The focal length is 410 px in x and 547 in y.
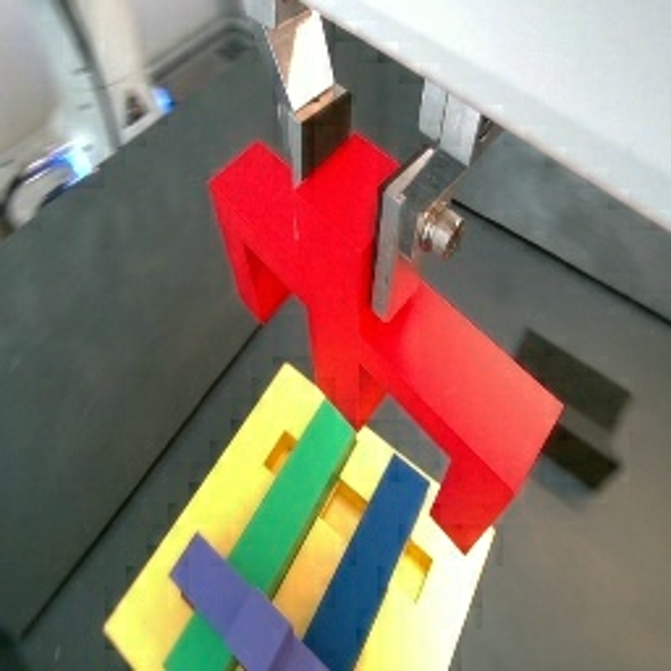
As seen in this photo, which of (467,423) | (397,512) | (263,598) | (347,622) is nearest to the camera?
(467,423)

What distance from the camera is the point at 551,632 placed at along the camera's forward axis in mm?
364

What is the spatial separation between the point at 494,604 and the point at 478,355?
300 mm

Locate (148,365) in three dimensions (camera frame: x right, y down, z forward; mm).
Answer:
(-187, 21, 426)

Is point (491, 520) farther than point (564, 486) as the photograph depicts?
No

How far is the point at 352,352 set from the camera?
17.3 cm

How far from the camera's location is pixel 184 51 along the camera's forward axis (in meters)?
0.88

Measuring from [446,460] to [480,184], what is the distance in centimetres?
33.6

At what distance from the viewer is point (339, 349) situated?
0.18 meters

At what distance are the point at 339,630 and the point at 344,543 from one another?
0.06 metres

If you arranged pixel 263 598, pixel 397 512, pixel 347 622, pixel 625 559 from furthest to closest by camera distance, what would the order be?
pixel 625 559 → pixel 397 512 → pixel 347 622 → pixel 263 598

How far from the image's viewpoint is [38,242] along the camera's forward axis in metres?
0.37

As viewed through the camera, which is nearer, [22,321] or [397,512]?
[397,512]

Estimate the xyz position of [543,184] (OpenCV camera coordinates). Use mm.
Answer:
(305, -163, 575)

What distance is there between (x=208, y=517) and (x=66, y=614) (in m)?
0.15

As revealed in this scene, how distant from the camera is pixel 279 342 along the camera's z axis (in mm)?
508

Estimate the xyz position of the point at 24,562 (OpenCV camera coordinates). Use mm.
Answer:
(-265, 147, 355)

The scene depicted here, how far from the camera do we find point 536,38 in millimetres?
61

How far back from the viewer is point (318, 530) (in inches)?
13.81

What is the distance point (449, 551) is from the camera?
0.34m

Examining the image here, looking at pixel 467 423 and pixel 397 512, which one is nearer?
pixel 467 423

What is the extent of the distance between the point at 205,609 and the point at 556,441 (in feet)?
1.17

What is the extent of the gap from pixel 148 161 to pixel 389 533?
0.36 metres
